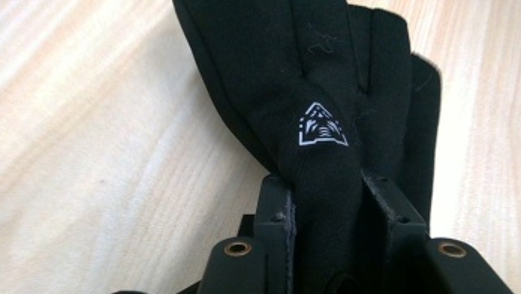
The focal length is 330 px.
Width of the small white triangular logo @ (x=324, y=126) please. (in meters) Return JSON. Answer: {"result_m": 0.012}
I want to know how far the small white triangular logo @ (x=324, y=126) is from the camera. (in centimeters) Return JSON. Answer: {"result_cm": 9.5}
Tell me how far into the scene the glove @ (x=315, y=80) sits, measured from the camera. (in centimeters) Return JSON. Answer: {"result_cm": 11.3}
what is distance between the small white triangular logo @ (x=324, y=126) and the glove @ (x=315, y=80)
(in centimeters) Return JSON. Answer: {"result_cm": 2.6}
